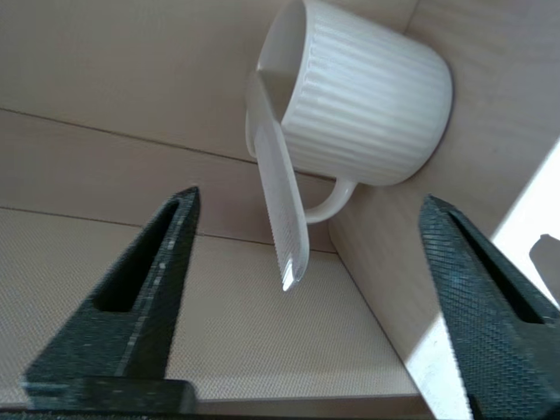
The straight-line distance between point (284, 370) and the mug located at (366, 99) is 14.9 centimetres.
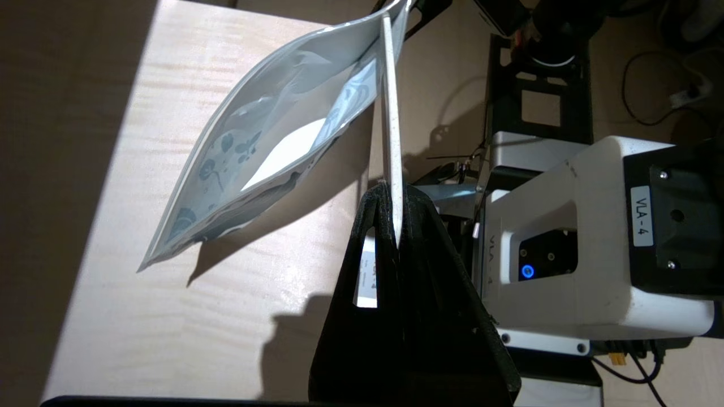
The straight-line distance between point (168, 156) and point (86, 241) is 9.0 centimetres.
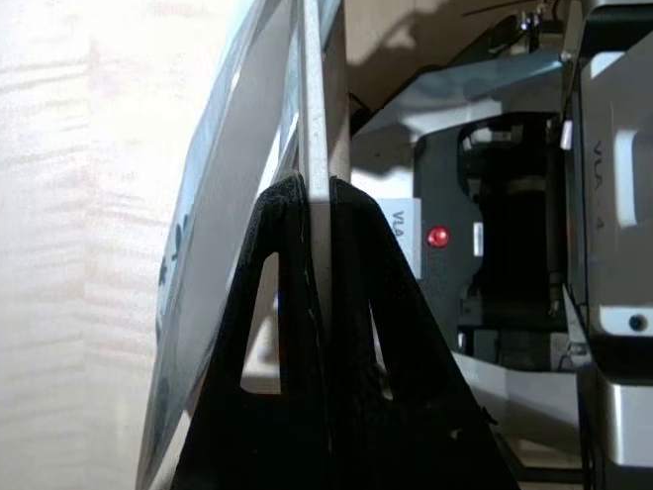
The straight-line distance between point (463, 31) and point (65, 222) is 97.3 centimetres.
